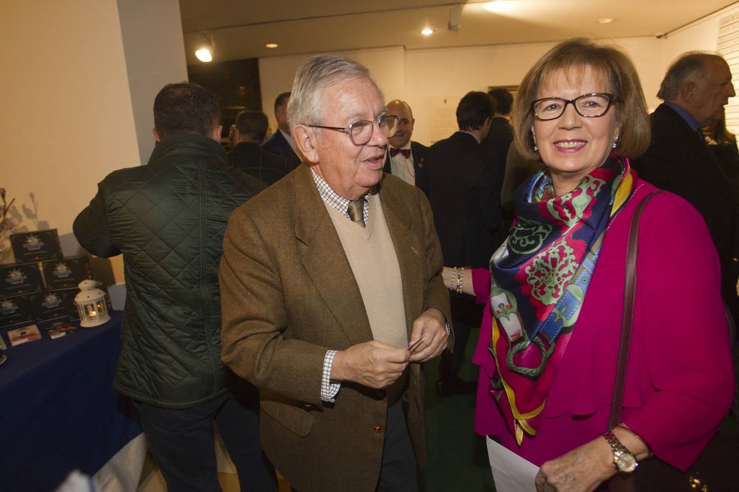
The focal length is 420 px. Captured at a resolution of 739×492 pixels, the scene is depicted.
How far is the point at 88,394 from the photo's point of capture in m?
1.90

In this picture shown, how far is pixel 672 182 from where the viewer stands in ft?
6.76

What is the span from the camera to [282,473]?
1.33 metres

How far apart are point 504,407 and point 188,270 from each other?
47.9 inches

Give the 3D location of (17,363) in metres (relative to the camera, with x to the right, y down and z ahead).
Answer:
(-1.42, 0.48, 1.69)

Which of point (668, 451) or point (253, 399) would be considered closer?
point (668, 451)

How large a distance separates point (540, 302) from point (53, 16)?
8.85 ft

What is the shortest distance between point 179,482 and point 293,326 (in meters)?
1.07

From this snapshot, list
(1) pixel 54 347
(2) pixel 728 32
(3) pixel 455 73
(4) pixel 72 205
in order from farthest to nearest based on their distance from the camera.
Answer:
(3) pixel 455 73 → (2) pixel 728 32 → (4) pixel 72 205 → (1) pixel 54 347

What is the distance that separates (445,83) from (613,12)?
2.92 m

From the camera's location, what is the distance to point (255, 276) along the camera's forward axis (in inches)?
43.6

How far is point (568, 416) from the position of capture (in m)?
1.13

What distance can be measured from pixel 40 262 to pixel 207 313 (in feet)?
3.67

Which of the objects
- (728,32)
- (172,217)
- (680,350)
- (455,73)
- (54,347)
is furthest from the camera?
(455,73)

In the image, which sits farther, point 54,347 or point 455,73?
point 455,73

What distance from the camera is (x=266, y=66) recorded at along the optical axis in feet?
25.8

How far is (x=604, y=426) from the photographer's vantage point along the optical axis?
107cm

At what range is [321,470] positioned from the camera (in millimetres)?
1262

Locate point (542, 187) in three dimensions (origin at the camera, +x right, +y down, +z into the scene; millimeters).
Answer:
(552, -188, 1329)

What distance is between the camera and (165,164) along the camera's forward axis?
1584mm

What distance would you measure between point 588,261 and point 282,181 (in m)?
0.89

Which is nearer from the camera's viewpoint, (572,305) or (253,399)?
(572,305)

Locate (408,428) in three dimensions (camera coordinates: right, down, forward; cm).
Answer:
(14, 65, 149)
